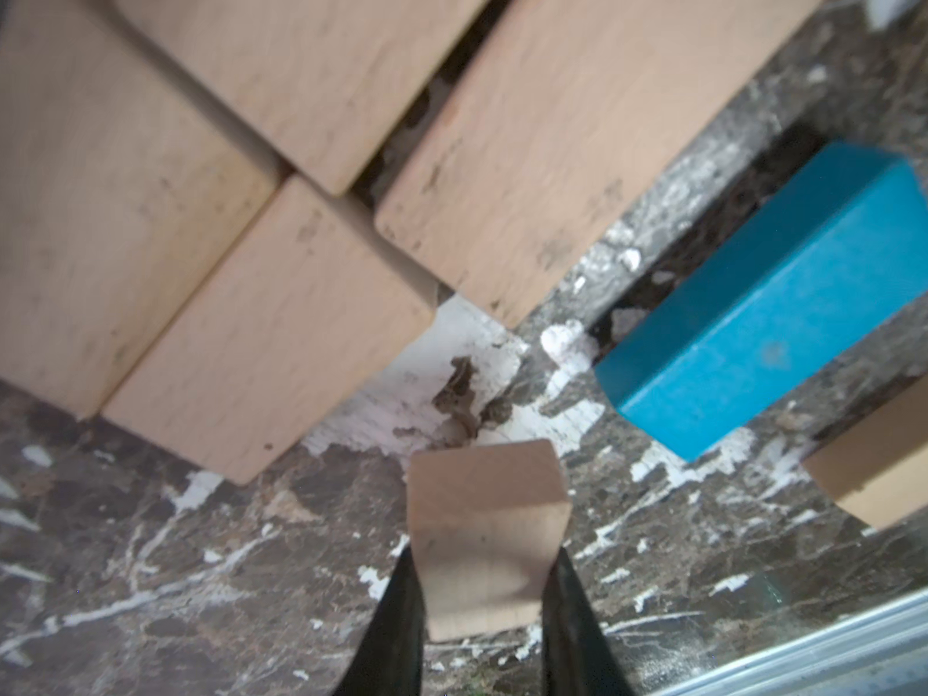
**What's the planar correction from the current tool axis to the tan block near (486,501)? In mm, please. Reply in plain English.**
Move 1 mm to the right and 32 mm up to align with the tan block near (486,501).

